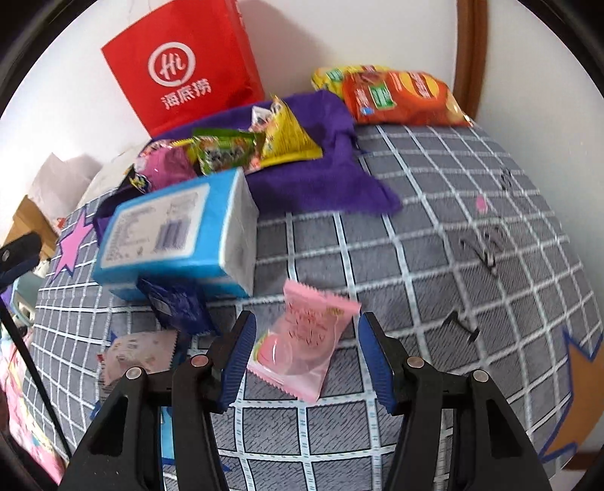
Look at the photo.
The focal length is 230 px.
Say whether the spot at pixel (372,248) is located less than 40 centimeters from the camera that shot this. yes
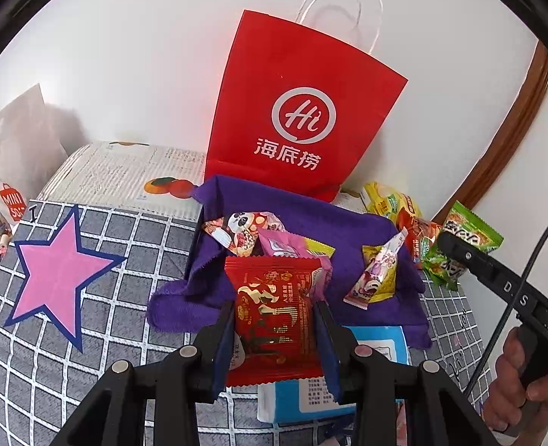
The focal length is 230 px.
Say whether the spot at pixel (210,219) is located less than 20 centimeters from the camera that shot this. no
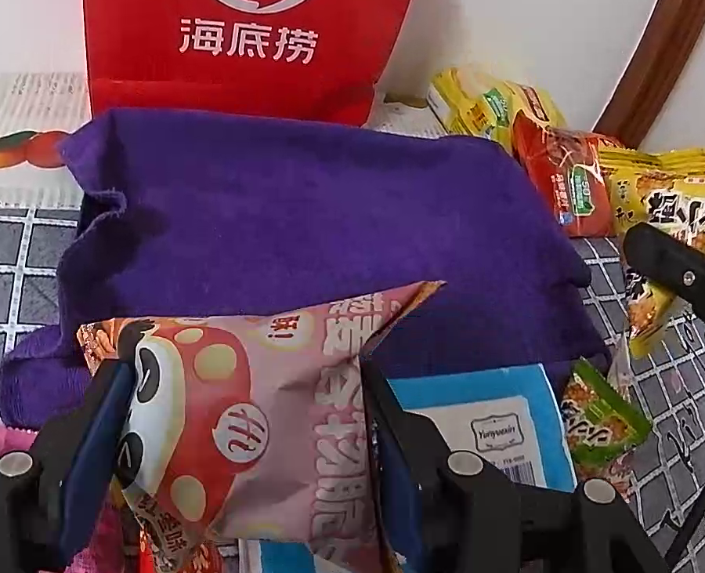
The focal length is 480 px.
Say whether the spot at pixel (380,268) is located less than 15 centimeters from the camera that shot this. no
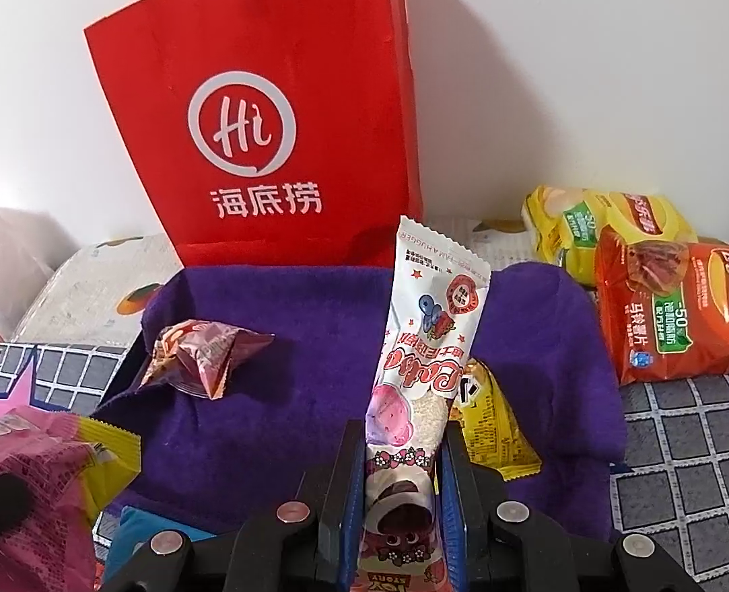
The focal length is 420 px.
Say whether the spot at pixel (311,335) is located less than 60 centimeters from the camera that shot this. yes
